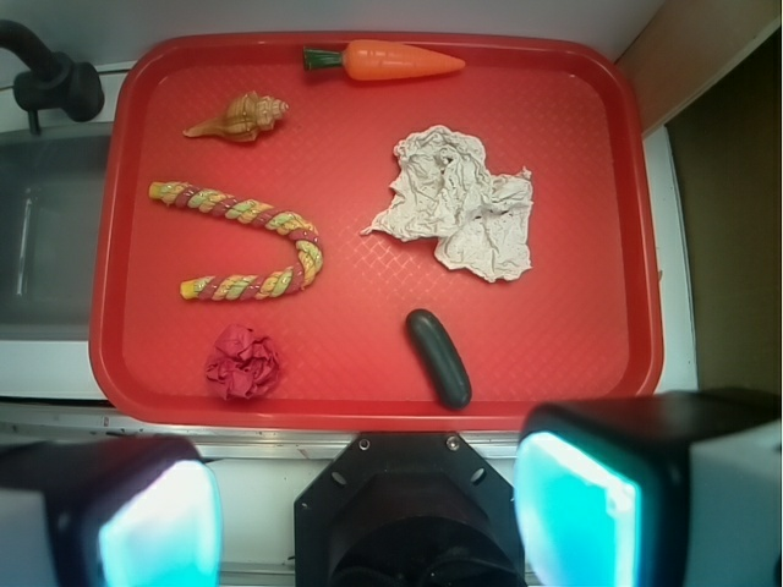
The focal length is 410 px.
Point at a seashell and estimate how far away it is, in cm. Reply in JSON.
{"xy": [239, 119], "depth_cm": 28.7}
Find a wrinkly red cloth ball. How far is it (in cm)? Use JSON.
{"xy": [244, 363], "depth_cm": 25.6}
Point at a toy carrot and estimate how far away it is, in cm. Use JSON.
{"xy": [385, 60], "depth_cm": 29.8}
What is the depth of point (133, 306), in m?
0.290
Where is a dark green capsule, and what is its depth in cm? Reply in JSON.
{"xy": [439, 356], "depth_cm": 27.2}
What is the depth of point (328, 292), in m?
0.292
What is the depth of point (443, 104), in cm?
30.8
